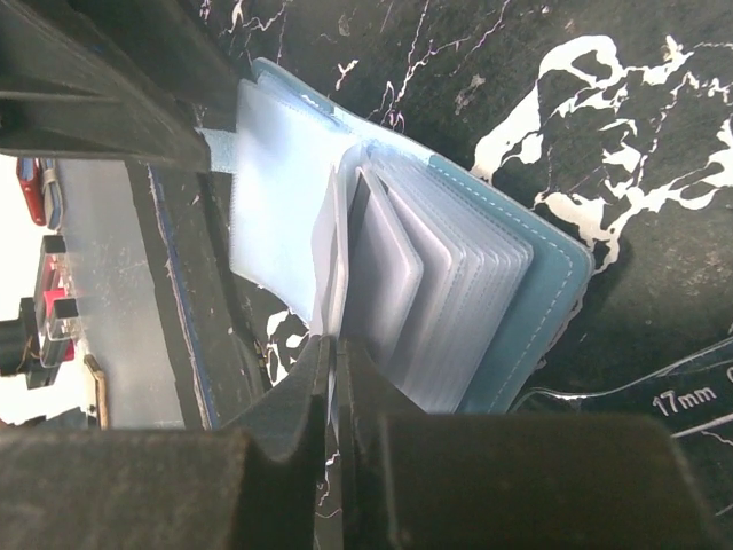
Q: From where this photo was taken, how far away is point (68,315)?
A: Roughly 729 millimeters from the viewpoint.
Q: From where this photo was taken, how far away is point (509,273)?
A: Roughly 119 millimeters from the viewpoint.
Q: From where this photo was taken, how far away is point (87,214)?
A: Roughly 601 millimeters from the viewpoint.
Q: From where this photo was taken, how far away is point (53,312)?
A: Roughly 731 millimeters from the viewpoint.
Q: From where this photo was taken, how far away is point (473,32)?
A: Roughly 152 millimeters from the viewpoint.
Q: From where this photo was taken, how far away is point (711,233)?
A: Roughly 111 millimeters from the viewpoint.
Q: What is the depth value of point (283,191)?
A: Approximately 190 millimeters.
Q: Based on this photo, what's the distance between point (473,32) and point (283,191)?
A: ~85 millimeters
